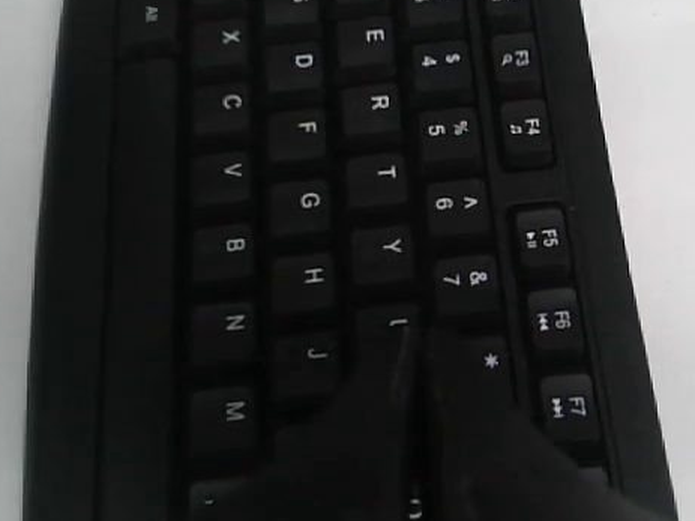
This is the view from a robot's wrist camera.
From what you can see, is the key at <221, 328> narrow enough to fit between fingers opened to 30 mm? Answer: Yes.
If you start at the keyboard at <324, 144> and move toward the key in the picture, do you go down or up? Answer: Down.
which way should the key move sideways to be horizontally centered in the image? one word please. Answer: Right.
